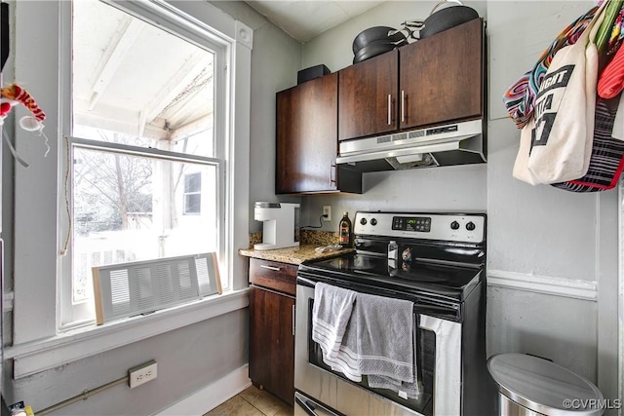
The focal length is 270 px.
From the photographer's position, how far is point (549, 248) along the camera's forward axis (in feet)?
3.89

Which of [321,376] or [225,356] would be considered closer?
[321,376]

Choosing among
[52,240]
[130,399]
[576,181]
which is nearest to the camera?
[576,181]

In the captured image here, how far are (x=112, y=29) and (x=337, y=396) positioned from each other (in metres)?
2.21

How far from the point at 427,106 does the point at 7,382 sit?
2207mm

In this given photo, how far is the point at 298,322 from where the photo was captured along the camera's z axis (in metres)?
1.50

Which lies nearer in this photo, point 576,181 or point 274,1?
point 576,181

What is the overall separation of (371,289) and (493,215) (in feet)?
2.31

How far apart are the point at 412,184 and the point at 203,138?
1449 millimetres

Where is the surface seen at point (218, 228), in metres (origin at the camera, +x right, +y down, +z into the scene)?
(-0.64, 0.14, 1.88)

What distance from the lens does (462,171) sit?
1663 mm

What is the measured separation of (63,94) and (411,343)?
188cm

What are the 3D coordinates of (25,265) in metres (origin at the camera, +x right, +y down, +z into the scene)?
(-1.17, 0.23, 1.12)

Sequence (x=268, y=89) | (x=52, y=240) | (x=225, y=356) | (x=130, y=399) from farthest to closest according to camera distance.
1. (x=268, y=89)
2. (x=225, y=356)
3. (x=130, y=399)
4. (x=52, y=240)

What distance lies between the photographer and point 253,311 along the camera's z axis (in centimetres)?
186

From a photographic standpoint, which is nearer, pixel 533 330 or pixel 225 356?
pixel 533 330

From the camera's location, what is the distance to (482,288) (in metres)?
1.41

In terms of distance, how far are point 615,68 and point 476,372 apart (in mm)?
1191

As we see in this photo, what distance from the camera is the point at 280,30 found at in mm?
2234

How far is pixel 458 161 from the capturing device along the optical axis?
5.30 ft

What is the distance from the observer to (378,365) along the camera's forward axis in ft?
3.79

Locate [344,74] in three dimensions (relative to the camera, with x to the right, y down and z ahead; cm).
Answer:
(21, -88, 180)

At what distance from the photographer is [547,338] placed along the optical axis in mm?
1176
